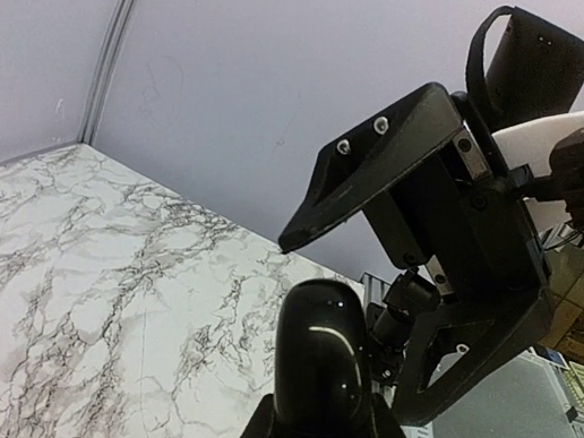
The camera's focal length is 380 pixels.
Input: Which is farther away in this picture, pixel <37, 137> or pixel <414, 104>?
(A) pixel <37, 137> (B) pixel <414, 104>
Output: A
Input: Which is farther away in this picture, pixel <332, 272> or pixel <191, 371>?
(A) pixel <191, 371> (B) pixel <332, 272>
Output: B
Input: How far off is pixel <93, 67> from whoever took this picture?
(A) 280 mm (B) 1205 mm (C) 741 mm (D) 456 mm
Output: C
